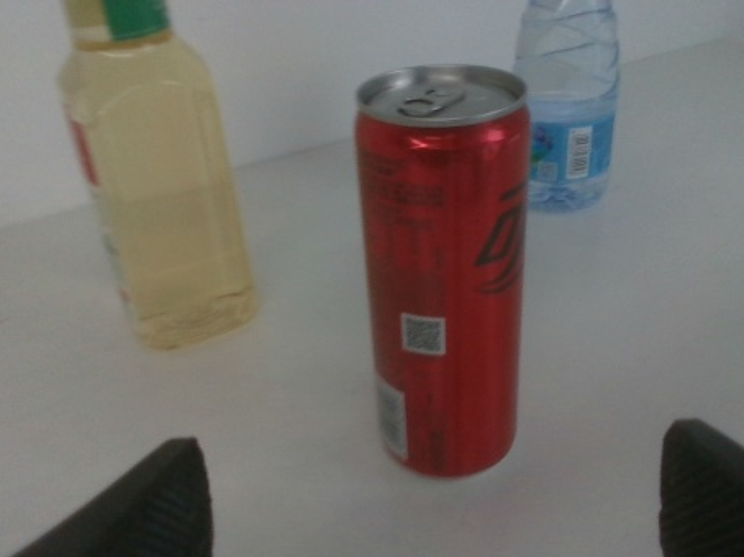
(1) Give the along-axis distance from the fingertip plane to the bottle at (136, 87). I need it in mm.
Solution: roughly 219 mm
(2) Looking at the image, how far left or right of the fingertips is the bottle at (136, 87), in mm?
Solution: 119 mm left
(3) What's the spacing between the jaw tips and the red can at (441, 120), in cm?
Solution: roughly 12.2 cm
